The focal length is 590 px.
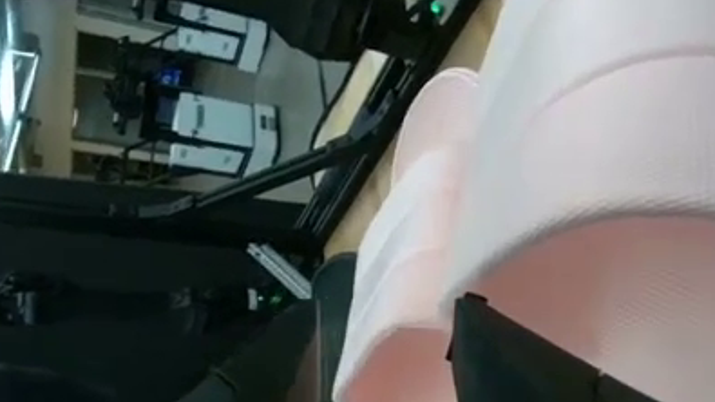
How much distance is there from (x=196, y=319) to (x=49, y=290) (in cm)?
23.2

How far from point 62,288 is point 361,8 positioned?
0.638 metres

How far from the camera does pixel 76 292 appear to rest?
0.882 meters

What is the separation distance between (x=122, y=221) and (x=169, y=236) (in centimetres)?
6.4

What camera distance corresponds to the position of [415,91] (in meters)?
0.639

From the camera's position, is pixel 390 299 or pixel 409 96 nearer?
pixel 390 299

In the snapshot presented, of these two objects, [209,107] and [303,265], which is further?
[209,107]

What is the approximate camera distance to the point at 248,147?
13.865 ft

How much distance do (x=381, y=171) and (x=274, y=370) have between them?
0.643 metres

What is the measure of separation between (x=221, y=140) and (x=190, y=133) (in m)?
0.221

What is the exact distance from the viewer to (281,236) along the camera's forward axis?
2.747ft

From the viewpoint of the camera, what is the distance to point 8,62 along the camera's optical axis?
4081mm

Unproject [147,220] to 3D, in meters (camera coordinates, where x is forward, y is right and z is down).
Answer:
(0.762, -0.278, 0.025)

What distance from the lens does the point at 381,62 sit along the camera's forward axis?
28.40 inches

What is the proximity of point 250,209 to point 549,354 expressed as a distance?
78.2 cm

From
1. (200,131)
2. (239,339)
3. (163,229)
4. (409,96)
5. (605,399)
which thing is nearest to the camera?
(605,399)

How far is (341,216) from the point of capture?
799 millimetres

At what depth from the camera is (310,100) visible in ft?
12.077

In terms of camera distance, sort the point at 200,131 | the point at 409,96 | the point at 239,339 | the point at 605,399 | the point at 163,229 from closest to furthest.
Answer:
the point at 605,399, the point at 409,96, the point at 163,229, the point at 239,339, the point at 200,131

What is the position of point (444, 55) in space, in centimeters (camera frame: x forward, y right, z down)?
(60.7, 8.7, -14.7)

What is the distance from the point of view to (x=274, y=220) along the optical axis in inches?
33.21

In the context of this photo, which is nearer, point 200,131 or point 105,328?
point 105,328

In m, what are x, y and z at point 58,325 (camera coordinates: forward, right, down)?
(0.873, -0.461, 0.191)
